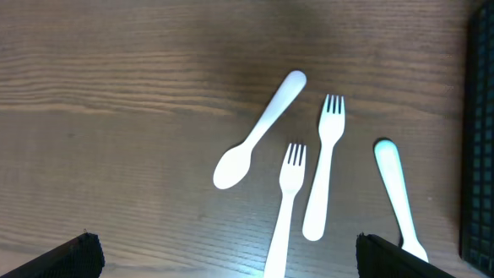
Q: whats the distance to the fork seen at (333, 111) from the gripper fingers
Roughly is fine.
A: 252 mm
Q: Distance, please: fingertips to the handle seen at (317, 207). Roughly is fine.
A: 226 mm
Q: How far should the end effector advance along its axis to be level with the spoon seen at (234, 164)? Roughly is fine.
A: 207 mm
Q: For the spoon seen at (234, 164), what's the left/right correction for the gripper? Roughly is fine.
A: 10 mm right
